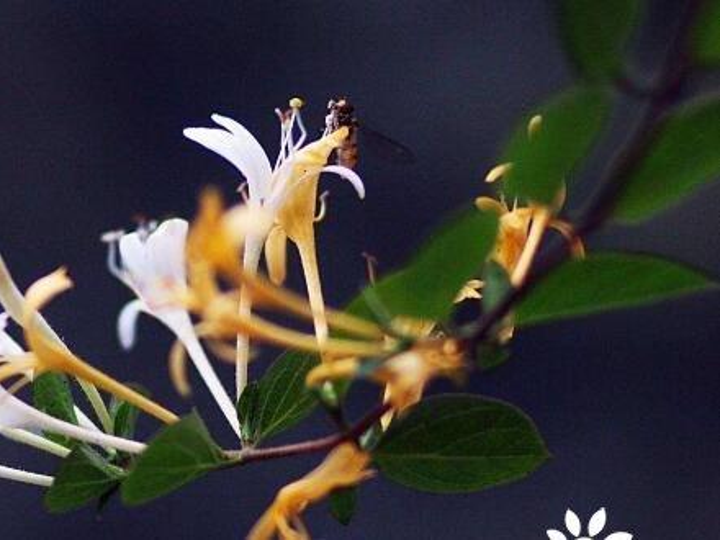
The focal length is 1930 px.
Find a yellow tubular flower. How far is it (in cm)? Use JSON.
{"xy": [305, 218], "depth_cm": 28.0}
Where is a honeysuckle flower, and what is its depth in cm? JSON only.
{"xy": [279, 200], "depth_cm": 26.8}
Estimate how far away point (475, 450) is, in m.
0.254
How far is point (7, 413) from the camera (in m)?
0.257
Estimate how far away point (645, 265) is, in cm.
22.4
